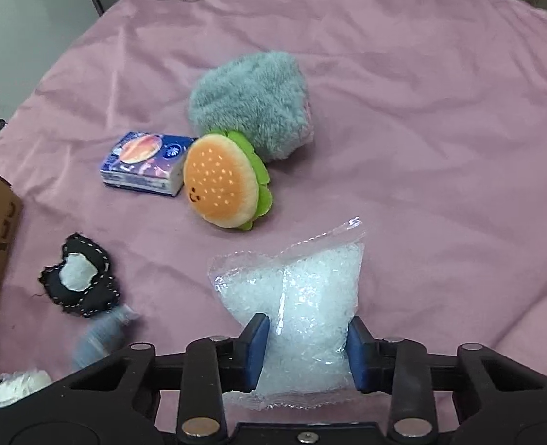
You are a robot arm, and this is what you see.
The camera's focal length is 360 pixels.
At which pixel can you see the grey fluffy plush, and how far away, in m?
Answer:
253,101, 0.207m
Give the pixel coordinates of a blue tissue pack.
Answer:
144,165
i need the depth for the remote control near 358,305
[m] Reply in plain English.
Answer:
The camera can't see the remote control from here.
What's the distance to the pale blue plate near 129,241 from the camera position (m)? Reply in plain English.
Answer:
I can't spot any pale blue plate.
What depth does the camera see the spot at 401,245 at (m)? Reply in plain English.
Answer:
From the lens, the spot at 401,245 is about 0.197m away.
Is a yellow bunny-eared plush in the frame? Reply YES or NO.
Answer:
NO.
Please estimate how far the spot at 477,285 lies from the spot at 235,167. [m] Reply in plain English.
Answer:
The straight-line distance between the spot at 477,285 and the spot at 235,167 is 0.151m.
